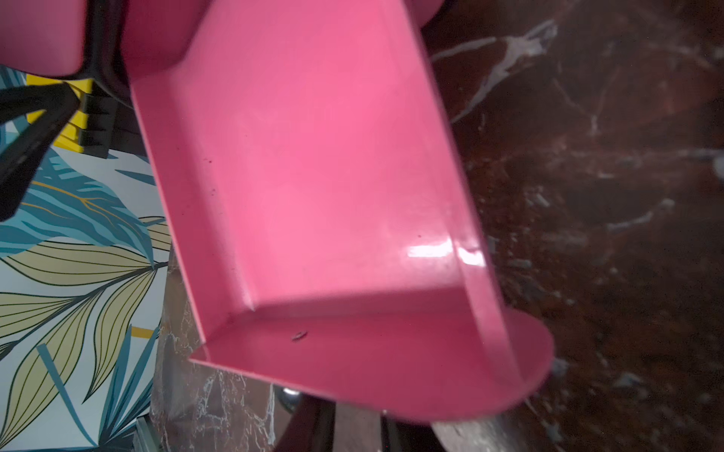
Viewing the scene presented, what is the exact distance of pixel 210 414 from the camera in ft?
0.88

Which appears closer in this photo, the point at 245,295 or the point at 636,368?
the point at 636,368

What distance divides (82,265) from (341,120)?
1.948 feet

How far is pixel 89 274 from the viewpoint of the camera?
45.2cm

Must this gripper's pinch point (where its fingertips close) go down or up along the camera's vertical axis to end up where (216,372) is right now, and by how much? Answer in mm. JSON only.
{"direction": "down", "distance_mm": 100}

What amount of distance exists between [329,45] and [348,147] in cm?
4.0

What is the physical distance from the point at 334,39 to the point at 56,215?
1.954 ft

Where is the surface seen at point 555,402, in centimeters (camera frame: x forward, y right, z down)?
(8.7, 6.8, 5.7)

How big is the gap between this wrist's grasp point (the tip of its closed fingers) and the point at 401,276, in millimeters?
36

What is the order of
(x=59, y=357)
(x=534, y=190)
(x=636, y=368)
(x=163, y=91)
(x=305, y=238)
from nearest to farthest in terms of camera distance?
(x=636, y=368) < (x=534, y=190) < (x=305, y=238) < (x=163, y=91) < (x=59, y=357)

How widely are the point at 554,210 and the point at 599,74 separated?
47 millimetres

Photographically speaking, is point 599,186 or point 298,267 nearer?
point 599,186

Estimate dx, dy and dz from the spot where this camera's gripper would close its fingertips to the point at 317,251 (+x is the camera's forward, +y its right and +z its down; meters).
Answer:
(0.028, -0.019, -0.038)

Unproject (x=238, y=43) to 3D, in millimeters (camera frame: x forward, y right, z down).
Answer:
(133, -61, -88)

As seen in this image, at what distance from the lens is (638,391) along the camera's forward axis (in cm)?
7.5

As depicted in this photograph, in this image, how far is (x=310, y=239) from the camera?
12.5 centimetres

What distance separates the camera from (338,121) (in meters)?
0.11

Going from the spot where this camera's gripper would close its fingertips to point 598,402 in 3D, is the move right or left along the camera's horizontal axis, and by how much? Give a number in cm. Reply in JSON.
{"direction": "right", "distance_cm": 7.6}

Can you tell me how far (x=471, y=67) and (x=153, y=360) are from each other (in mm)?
686

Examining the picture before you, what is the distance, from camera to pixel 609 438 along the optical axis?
77mm

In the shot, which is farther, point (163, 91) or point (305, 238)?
point (163, 91)

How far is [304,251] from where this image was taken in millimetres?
129

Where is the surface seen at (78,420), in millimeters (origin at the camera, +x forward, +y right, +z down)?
(432, -471, 315)

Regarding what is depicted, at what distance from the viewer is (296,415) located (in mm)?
66

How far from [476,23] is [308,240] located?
12.7cm

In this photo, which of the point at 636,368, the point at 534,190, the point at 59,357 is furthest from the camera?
the point at 59,357

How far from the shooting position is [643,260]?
3.04 inches
